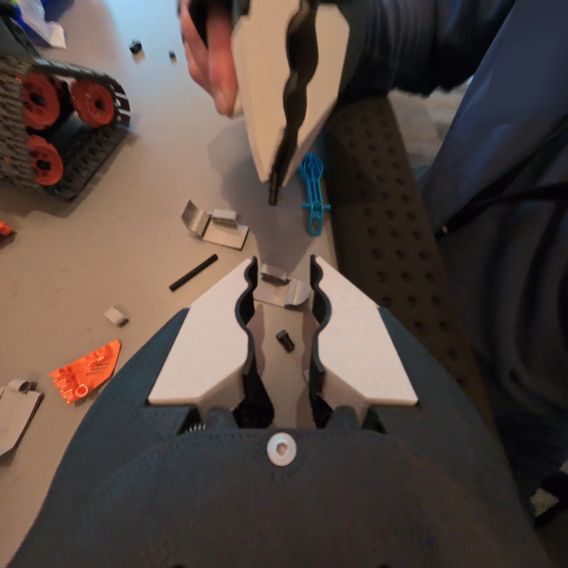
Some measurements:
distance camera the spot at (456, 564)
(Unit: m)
about 0.036 meters
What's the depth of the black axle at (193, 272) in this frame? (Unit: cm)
about 19.7 centimeters
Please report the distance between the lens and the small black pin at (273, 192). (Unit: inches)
about 5.0 inches
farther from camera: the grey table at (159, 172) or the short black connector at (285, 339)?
the grey table
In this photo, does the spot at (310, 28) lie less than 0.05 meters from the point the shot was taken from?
no
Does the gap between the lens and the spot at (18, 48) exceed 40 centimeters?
no
